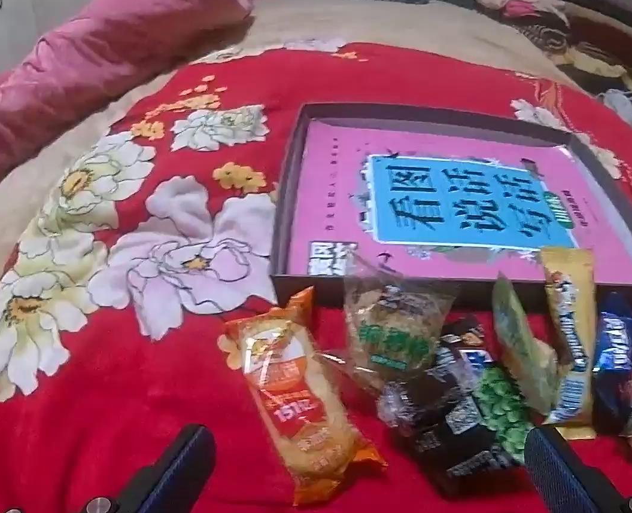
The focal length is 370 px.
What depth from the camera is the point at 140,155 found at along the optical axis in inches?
13.00

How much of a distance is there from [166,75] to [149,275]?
23.21 inches

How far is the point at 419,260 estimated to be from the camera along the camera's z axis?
0.780 ft

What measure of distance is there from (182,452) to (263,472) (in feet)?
0.269

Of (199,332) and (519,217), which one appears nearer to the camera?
(199,332)

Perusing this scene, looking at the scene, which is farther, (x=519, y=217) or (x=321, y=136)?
(x=321, y=136)

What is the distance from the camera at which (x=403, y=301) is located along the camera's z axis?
17.1 centimetres

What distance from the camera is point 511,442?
0.394 feet

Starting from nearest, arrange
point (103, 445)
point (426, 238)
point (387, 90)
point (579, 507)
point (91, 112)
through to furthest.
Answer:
point (579, 507) → point (103, 445) → point (426, 238) → point (387, 90) → point (91, 112)

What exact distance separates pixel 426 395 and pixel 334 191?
18.8 cm

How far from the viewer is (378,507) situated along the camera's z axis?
13.9 centimetres

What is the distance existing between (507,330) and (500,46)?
95.3 cm

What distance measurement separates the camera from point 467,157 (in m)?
0.326

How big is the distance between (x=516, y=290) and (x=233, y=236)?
0.196 metres

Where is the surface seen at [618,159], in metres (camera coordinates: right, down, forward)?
(0.381, -0.150, 0.353)

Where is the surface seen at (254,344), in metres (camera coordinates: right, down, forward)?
(-0.030, 0.040, 0.169)

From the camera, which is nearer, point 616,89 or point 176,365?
point 176,365

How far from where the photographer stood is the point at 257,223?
10.53 inches

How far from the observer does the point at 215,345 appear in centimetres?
18.9

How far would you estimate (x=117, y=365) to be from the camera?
0.195m

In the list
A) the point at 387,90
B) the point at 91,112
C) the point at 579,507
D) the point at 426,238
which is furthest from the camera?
the point at 91,112

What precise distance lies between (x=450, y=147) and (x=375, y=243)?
16.0 cm

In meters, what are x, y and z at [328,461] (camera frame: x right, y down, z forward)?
(0.003, 0.085, 0.137)
